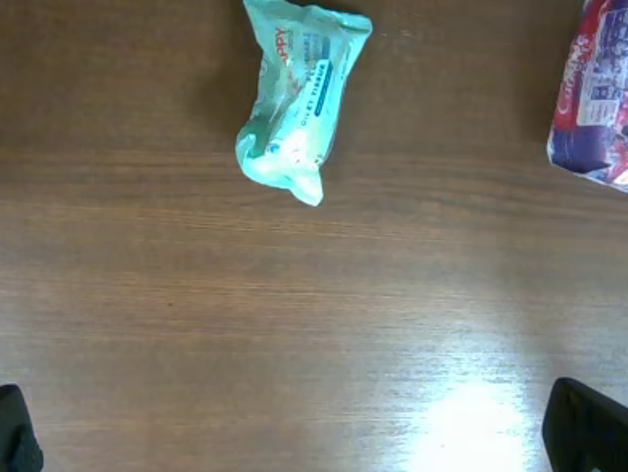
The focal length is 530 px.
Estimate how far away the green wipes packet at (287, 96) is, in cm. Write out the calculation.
Actual size ≈ 11.1 cm
Opposite edges: (268, 183), (308, 7)
Size in the image = √((308 - 268)² + (183 - 7)²) = 180 px
Distance = focal length · actual size / size in the image = 530 · 11.1 / 180 = 32.7 cm
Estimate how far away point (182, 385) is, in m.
0.38
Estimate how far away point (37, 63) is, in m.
0.33
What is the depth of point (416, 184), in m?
0.38
